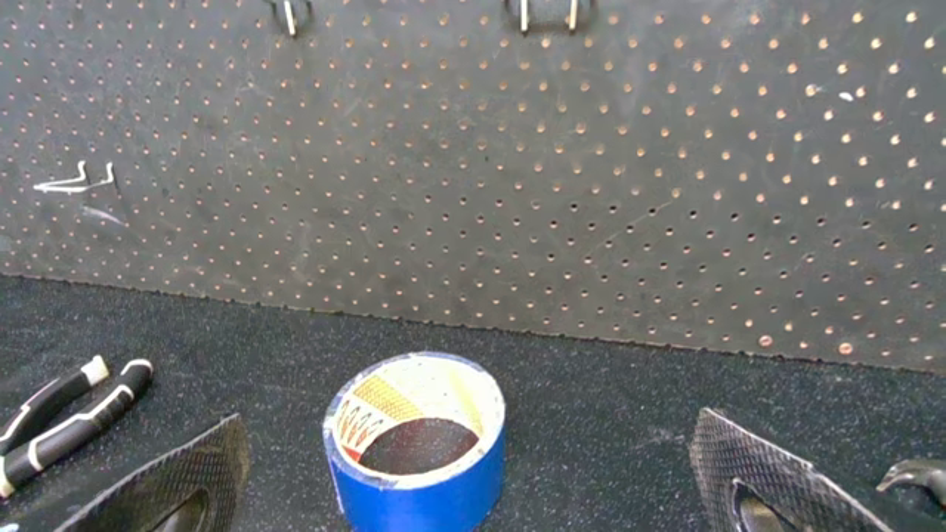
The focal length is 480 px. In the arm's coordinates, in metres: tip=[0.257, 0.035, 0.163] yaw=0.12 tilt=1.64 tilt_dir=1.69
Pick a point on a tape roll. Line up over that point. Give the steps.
Tape roll: at (417, 442)
Going straight down, the gripper lands: below the picture
Error right in the picture ≈ -0.043 m
Error up in the picture ≈ 0.119 m
Picture right, in the arm's axes = (cos(yaw), sin(yaw)) = (cos(0.12), sin(0.12)) = (0.993, 0.120)
Picture up, in the arm's axes = (-sin(yaw), cos(yaw)) = (-0.120, 0.993)
Move = error right × picture right + error up × picture up = -0.043 × (0.993, 0.120) + 0.119 × (-0.120, 0.993) = (-0.057, 0.113) m
Goal = tip + move = (0.257, 0.035) + (-0.057, 0.113) = (0.200, 0.148) m
Length of the move = √((-0.057)² + 0.113²) = 0.127 m
Lined up to begin with (within 0.02 m)? 0.127 ≥ 0.02, so no
